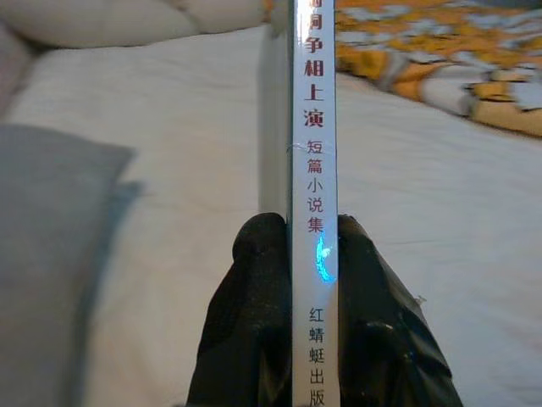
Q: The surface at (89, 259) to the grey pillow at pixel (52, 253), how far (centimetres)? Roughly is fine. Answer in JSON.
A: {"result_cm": 4}
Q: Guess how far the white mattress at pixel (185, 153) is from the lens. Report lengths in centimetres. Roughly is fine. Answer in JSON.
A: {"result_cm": 54}
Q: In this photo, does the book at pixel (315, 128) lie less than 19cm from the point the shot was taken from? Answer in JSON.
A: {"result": true}
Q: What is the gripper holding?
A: A thin book, spine facing the camera
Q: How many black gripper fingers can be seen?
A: There are two black gripper fingers.
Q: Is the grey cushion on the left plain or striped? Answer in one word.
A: Plain
